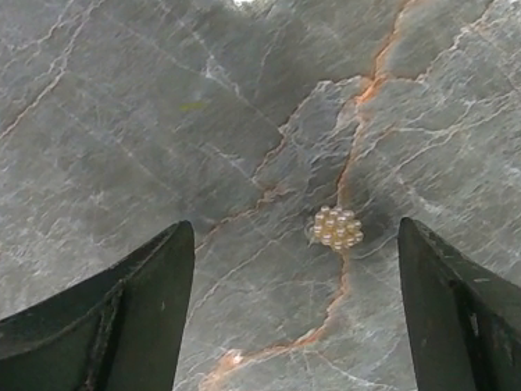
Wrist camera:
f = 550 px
Compared with the jaws, the tiny gold beaded stud at (335, 230) is off to the right.
The distance between the lens and the tiny gold beaded stud at (335, 230) is 14.5 cm.
